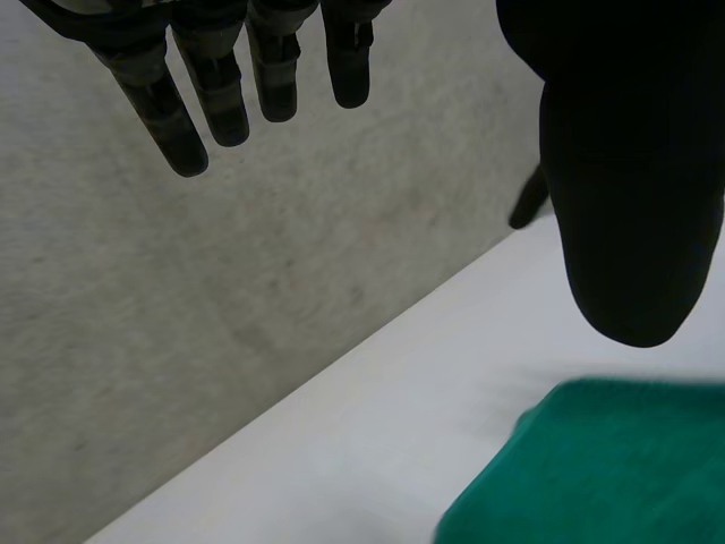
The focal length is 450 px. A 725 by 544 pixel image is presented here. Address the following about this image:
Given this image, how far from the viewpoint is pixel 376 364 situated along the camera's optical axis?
1.970 ft

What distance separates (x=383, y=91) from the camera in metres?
0.765

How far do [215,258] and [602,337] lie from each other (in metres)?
0.480

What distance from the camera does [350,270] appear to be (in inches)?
28.31

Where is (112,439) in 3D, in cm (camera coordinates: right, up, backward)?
(-31.1, -20.2, -54.6)

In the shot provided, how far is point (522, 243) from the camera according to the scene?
801 mm

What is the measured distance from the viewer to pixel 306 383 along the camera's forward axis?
659 mm

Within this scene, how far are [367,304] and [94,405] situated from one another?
40.2 centimetres

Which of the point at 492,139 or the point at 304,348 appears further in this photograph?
the point at 492,139

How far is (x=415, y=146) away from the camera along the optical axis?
0.793m

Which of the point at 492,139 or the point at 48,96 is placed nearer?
the point at 48,96

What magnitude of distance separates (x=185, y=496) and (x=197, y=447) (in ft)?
0.304

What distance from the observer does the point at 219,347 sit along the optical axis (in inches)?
24.17

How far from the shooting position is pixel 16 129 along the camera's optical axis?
1.686 ft

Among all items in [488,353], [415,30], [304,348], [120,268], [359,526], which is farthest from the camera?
[415,30]

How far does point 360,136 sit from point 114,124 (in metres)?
0.360

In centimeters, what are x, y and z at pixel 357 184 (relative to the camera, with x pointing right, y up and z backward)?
(-1.0, 15.1, -73.2)
